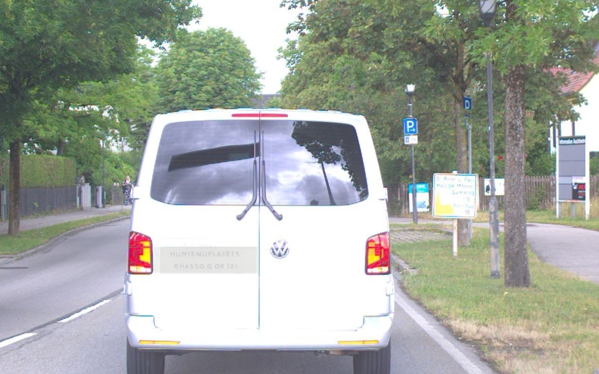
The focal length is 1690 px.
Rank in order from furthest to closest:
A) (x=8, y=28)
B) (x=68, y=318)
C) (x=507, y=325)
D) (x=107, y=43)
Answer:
(x=107, y=43) > (x=8, y=28) > (x=68, y=318) > (x=507, y=325)

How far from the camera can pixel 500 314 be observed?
1822 centimetres

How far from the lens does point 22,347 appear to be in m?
15.3

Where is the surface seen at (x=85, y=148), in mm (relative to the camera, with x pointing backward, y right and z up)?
(-77209, -9729, 1715)

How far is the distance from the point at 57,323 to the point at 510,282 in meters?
7.13

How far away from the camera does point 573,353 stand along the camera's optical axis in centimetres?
1409

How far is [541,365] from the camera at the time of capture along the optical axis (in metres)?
13.4

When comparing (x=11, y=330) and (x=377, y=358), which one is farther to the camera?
(x=11, y=330)

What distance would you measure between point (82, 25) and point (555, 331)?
19450mm

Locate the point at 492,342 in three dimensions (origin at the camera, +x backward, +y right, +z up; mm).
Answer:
(-15362, 1745, -1399)

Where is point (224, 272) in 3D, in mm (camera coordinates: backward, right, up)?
(-10924, -482, -547)

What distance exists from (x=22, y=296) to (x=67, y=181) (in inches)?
1814

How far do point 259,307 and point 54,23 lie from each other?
2176 cm

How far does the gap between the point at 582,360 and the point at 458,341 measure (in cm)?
240

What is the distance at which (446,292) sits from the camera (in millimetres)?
20803

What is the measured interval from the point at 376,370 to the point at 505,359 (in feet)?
10.2

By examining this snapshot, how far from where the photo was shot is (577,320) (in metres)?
17.3

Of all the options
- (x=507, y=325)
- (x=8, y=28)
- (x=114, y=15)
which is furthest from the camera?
(x=114, y=15)

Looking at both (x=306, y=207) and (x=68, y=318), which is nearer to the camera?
(x=306, y=207)

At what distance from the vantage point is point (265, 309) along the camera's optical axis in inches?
429

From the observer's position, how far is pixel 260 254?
1093cm

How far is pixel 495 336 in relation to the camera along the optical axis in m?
15.8
